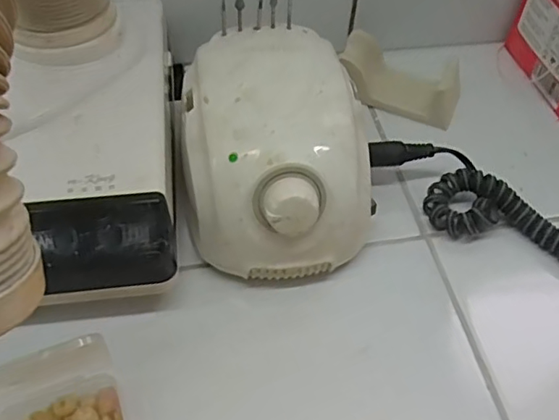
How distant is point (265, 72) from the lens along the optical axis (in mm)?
309

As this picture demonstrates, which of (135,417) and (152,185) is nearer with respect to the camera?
(152,185)

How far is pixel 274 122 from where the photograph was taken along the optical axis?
29.3cm

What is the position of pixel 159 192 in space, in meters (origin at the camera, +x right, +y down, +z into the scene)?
(-0.059, -0.008, 0.275)

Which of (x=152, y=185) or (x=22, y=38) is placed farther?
(x=22, y=38)

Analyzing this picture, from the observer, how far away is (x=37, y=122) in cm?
30.0

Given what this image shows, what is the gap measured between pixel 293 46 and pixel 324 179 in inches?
3.51

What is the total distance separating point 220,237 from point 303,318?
0.09 metres

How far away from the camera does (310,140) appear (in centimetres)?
28.9

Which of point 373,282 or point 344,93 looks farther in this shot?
point 373,282

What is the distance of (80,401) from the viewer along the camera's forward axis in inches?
10.44

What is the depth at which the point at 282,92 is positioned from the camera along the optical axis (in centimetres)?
30.3

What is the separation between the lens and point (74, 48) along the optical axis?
1.040 ft

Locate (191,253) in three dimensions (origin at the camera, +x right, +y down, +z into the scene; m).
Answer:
(-0.050, 0.024, 0.319)

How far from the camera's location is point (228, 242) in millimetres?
299

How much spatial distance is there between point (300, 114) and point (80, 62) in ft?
0.43

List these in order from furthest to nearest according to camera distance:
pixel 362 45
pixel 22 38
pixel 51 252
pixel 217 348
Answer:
pixel 362 45
pixel 217 348
pixel 22 38
pixel 51 252

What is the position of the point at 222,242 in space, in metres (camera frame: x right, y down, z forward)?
(-0.030, 0.017, 0.301)

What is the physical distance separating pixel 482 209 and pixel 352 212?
0.09 meters

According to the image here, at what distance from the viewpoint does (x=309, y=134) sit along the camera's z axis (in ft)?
0.95

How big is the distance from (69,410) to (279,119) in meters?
0.17

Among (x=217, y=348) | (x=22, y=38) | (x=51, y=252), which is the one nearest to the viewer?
(x=51, y=252)

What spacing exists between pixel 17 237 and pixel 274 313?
0.644 ft
